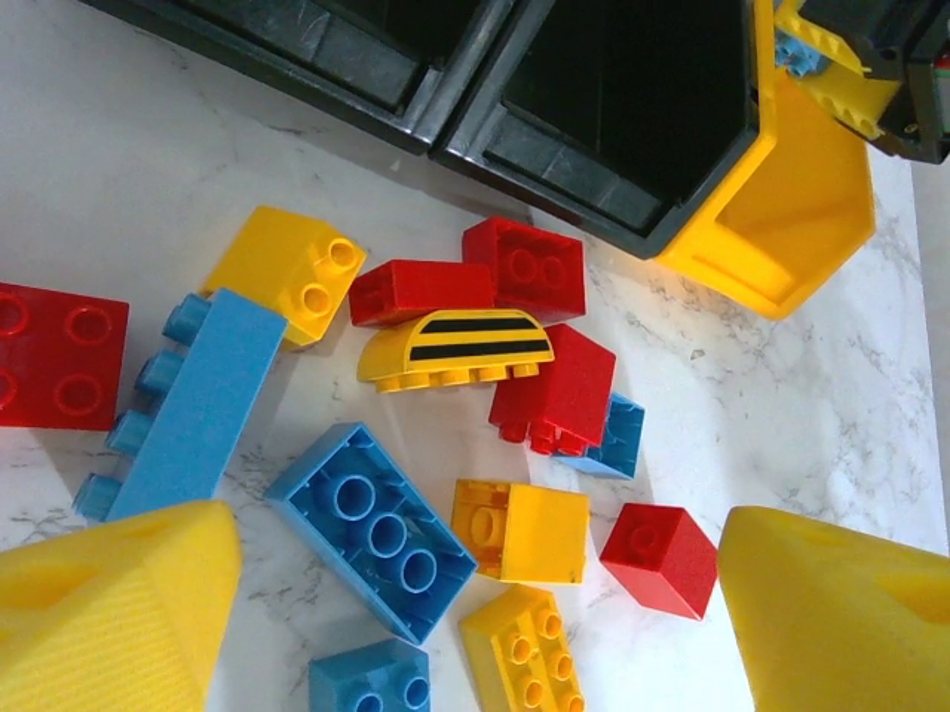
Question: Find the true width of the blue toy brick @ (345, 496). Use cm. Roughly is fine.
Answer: 3 centimeters

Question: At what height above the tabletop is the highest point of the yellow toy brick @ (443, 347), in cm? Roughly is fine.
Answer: 3 centimeters

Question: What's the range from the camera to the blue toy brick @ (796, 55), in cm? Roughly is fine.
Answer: 27 centimeters

